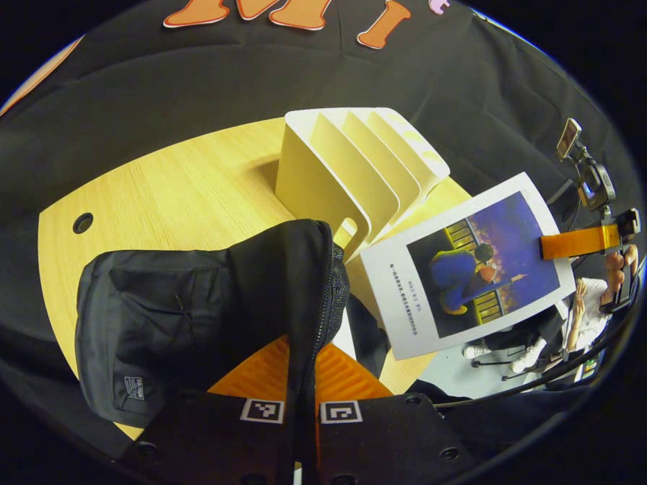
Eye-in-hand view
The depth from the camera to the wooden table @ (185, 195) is 37 cm.
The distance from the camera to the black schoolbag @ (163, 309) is 23 cm.
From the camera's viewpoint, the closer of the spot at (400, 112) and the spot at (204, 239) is the spot at (204, 239).
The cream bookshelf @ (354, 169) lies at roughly 35 cm from the camera.
